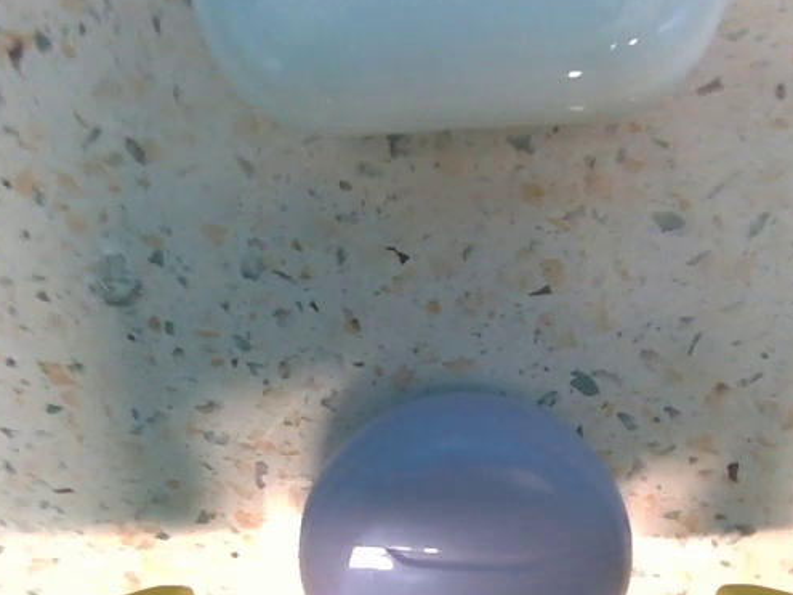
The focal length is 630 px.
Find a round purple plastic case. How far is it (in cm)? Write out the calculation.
Position in the image: (465, 538)
Opposite edges: (300, 547), (630, 547)
Span in pixels = 630 - 300 = 330 px
Physical span ≈ 4.9 cm
Depth = focal length * physical span / span in pixels = 630 * 4.9 / 330 = 9.4 cm
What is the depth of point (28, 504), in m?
0.107
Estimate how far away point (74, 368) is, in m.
0.098
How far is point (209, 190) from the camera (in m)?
0.089
